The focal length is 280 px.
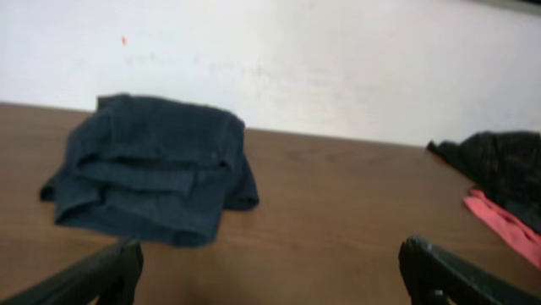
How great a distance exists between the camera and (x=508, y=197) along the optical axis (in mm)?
594

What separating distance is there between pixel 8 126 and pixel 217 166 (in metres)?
0.425

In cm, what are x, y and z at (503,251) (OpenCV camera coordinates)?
(41.2, 17.5, 48.5)

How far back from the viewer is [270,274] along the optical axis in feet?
1.206

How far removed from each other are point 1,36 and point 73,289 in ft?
2.279

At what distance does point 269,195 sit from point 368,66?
37.9 cm

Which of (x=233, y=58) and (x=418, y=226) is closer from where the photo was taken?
(x=418, y=226)

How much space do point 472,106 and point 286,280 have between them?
26.93 inches

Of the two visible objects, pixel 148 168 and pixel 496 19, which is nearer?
pixel 148 168

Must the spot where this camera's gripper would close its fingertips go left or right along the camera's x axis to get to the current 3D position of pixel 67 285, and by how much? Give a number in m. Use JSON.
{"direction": "left", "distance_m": 0.046}

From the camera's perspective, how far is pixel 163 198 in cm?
39.5

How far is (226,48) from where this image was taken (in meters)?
0.572

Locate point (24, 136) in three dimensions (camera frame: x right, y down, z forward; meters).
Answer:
(-0.461, -0.031, 0.504)

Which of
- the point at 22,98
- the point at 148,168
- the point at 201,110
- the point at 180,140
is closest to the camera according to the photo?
the point at 148,168

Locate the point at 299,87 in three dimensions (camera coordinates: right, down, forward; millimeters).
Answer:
(62, -152, 638)

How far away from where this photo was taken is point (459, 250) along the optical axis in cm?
46.8

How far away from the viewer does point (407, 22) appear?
58.3cm

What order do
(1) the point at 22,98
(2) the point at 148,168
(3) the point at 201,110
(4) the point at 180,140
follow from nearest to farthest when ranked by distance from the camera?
1. (2) the point at 148,168
2. (4) the point at 180,140
3. (3) the point at 201,110
4. (1) the point at 22,98

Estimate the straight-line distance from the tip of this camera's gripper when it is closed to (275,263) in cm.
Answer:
31.2

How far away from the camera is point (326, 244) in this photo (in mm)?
428

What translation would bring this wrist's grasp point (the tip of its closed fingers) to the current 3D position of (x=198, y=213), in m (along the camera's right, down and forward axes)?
(-0.104, 0.050, 0.289)

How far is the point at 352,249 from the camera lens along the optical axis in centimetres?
42.7

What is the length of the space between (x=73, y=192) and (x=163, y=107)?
0.222 meters

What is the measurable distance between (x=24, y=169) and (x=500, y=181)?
0.976 m

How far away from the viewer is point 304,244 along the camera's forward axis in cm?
42.0

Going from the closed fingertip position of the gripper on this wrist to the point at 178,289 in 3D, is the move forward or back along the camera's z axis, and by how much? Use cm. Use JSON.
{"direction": "forward", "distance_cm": 23.4}
